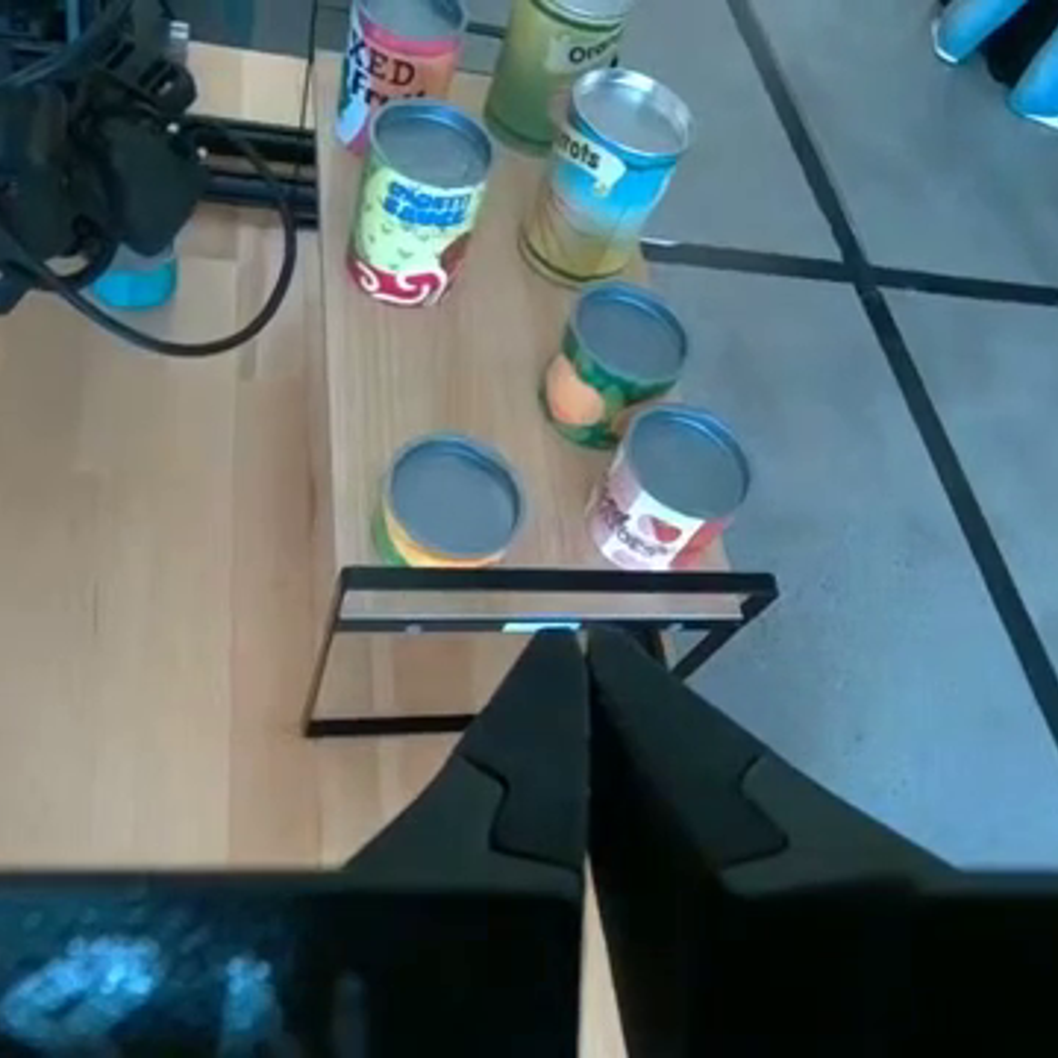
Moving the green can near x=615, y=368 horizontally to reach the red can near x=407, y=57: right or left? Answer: left
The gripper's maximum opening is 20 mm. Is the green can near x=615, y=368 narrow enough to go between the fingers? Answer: No.
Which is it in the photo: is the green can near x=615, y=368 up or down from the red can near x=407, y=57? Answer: down
